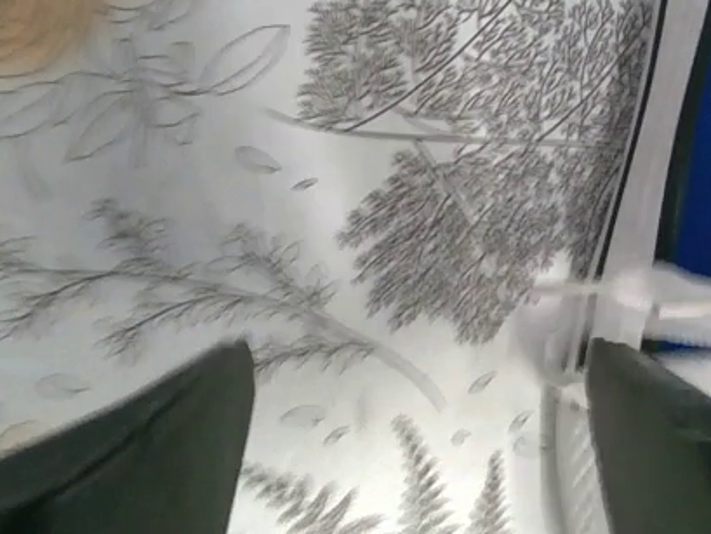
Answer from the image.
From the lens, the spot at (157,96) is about 6.1 inches away.
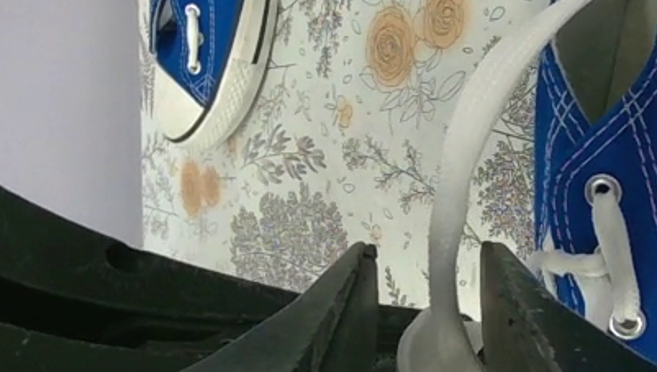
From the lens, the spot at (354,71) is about 14.6 inches away.
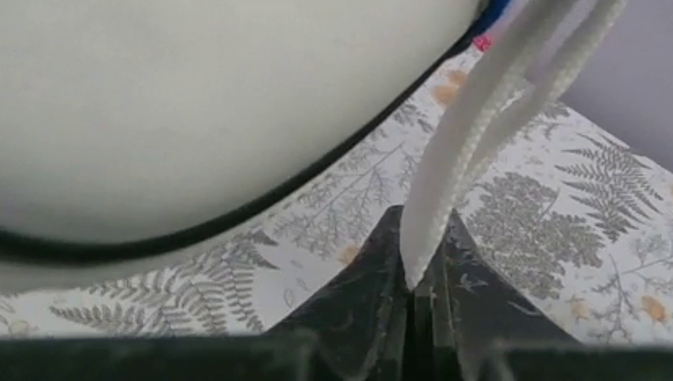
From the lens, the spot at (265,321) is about 15.7 inches away.
